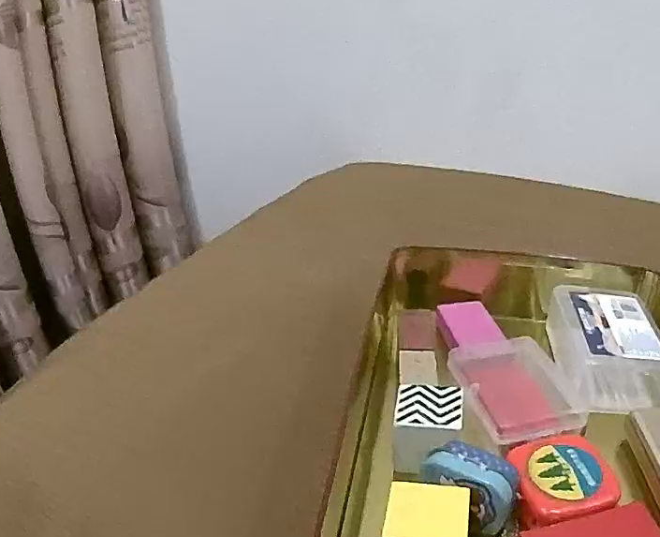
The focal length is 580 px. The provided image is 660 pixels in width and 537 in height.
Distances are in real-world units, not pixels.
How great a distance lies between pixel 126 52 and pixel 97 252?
0.296m

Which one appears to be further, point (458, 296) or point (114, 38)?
point (114, 38)

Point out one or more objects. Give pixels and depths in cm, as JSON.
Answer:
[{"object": "patterned curtain", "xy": [47, 112], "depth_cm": 69.0}, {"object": "red tape measure", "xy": [564, 478], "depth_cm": 20.8}, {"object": "brown-clothed table", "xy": [197, 469], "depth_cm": 26.1}, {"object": "zigzag cube", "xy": [428, 410], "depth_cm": 23.5}, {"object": "yellow block", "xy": [426, 527], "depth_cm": 17.9}]

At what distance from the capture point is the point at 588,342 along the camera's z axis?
0.270 m

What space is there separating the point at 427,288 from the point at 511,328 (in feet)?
0.191

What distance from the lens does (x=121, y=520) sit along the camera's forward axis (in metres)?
0.233

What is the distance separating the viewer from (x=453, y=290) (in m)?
0.355

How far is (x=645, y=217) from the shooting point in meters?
0.537

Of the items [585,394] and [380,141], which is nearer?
[585,394]

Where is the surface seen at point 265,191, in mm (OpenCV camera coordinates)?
(-99, -118, 868)

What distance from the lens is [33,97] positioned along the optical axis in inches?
26.17

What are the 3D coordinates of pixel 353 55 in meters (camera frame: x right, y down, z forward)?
(0.022, -0.275, 0.707)

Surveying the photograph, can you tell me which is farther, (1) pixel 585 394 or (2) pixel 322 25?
(2) pixel 322 25

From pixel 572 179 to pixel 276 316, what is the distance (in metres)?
0.425

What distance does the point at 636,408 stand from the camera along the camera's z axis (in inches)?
10.07

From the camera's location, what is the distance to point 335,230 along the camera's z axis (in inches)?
20.71

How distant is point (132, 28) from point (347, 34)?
1.050 feet

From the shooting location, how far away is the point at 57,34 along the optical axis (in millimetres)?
675
